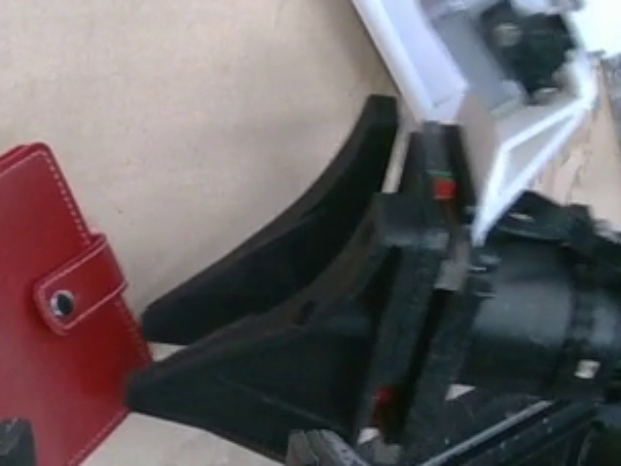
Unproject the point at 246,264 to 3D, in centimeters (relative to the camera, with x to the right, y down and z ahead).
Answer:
(-2.4, 1.1, 31.1)

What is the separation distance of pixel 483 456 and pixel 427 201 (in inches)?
11.66

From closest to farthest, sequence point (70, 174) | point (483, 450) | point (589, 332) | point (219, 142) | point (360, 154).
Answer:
point (589, 332)
point (360, 154)
point (70, 174)
point (219, 142)
point (483, 450)

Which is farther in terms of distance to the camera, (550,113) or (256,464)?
(256,464)

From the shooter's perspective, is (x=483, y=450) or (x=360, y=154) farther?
(x=483, y=450)

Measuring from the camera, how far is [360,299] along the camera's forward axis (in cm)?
25.3

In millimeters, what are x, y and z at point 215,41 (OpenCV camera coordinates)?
(-41, -81, 378)

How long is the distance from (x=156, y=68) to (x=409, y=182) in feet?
0.455

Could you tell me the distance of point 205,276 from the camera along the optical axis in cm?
31.7

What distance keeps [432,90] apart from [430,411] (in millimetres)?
196

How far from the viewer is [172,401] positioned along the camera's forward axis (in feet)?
0.960

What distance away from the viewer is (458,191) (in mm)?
254

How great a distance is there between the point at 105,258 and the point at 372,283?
0.114m

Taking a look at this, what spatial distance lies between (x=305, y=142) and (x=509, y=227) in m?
0.161

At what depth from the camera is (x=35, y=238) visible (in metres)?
0.296

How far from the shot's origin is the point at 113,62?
339 millimetres

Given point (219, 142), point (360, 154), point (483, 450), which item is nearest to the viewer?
point (360, 154)

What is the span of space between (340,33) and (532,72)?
21.3 centimetres

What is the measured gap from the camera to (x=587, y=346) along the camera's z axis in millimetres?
270

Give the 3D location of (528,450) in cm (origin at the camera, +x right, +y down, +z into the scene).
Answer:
(12.8, 13.1, 53.5)

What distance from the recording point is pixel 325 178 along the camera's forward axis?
1.007 ft

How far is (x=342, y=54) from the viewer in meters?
0.435

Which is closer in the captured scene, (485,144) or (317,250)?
(485,144)
